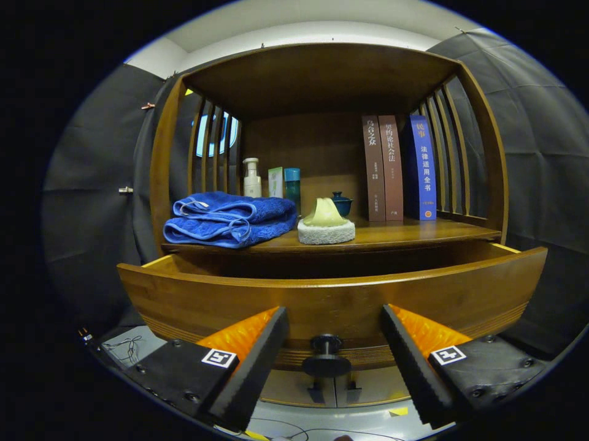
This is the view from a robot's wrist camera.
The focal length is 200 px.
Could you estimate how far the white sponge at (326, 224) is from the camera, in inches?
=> 9.1 in
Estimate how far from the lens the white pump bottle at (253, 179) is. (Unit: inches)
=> 18.7 in
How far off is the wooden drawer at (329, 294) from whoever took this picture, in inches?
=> 5.3 in
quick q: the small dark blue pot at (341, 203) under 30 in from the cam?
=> Yep
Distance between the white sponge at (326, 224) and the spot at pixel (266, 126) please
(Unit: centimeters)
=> 48.9 cm
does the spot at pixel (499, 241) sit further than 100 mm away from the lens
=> Yep
